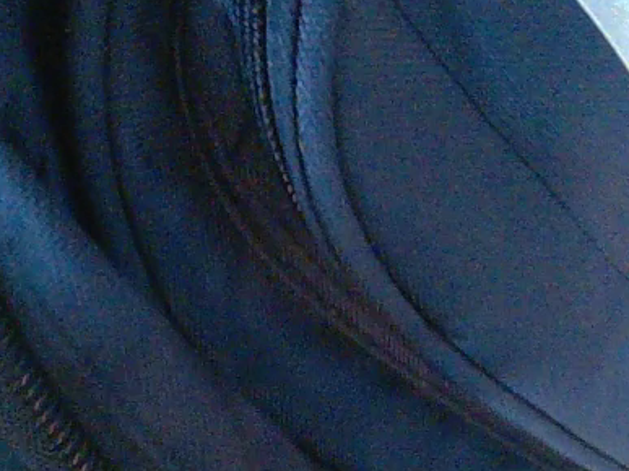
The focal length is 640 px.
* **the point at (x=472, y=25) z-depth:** 12cm
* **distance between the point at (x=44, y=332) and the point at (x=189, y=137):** 4cm
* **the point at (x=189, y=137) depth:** 10cm
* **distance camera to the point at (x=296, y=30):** 10cm
